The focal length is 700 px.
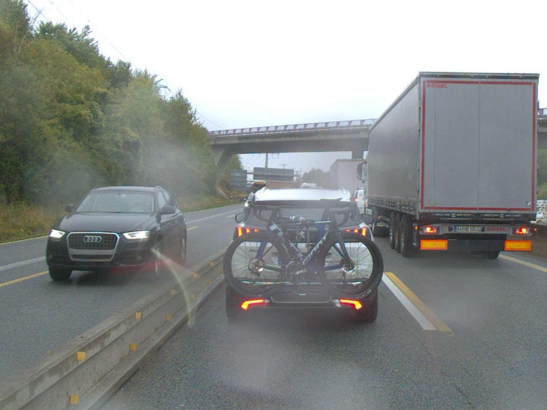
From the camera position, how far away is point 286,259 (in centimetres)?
752

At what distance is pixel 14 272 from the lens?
13786 mm

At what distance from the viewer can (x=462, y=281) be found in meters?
12.4

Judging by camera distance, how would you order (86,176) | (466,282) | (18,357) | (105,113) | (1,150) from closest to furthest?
1. (18,357)
2. (466,282)
3. (1,150)
4. (86,176)
5. (105,113)

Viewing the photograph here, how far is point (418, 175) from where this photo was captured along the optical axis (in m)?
14.6

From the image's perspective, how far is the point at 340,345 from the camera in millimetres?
7009

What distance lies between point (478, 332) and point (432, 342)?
3.09ft

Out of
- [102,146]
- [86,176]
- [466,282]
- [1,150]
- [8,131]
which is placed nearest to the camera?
[466,282]

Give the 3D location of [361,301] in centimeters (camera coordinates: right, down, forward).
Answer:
(89, 93, 709)

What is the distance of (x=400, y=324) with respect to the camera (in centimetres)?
838

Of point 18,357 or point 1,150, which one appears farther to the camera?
point 1,150

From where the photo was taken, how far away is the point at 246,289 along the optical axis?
7.28 meters

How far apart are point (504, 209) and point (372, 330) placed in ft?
27.0

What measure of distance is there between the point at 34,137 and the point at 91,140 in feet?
40.2

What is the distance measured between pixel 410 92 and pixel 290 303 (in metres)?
10.4

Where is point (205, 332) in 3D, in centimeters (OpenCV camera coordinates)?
(-71, 128, 752)

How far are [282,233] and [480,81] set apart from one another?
8.63 meters

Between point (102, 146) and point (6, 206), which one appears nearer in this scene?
point (6, 206)

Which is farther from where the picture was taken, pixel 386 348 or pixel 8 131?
pixel 8 131

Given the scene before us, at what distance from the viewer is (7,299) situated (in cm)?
1026

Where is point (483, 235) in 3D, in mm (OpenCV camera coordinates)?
(5149, 712, 16885)

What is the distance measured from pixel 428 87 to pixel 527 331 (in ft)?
24.9

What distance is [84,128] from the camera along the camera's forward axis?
42620mm
